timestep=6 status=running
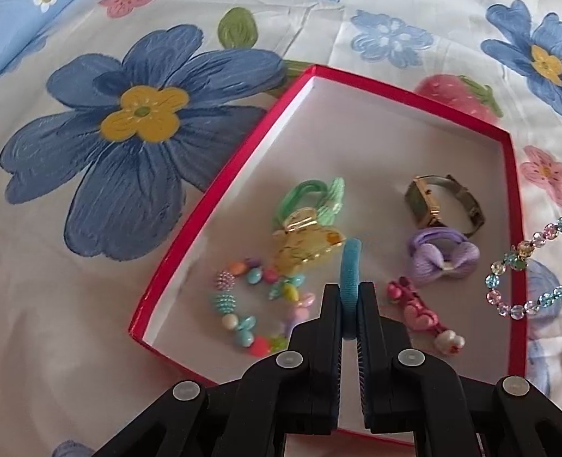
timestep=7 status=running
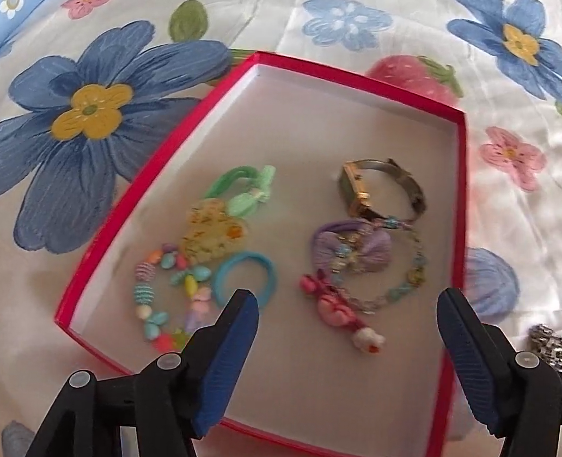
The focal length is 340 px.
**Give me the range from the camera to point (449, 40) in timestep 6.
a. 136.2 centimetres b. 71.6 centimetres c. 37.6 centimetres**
c

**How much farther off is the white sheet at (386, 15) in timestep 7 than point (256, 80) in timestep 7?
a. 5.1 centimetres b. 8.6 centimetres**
a

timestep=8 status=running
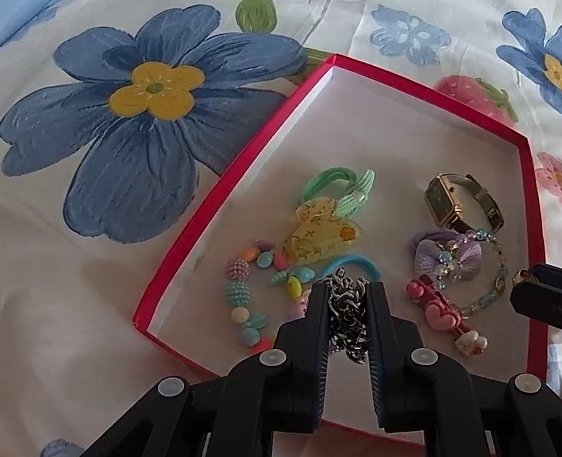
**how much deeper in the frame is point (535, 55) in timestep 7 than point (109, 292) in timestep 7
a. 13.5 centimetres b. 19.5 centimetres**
b

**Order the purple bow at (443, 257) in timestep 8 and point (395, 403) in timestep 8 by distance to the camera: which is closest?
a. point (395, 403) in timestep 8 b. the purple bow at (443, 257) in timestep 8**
a

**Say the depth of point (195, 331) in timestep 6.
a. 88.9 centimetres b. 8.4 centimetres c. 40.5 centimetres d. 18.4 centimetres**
d

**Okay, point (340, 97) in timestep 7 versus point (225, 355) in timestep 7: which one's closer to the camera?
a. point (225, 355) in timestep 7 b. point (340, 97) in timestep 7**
a

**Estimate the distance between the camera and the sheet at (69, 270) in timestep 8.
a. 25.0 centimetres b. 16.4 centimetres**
b

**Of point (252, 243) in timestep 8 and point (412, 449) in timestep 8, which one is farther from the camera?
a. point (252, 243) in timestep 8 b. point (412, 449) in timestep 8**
a

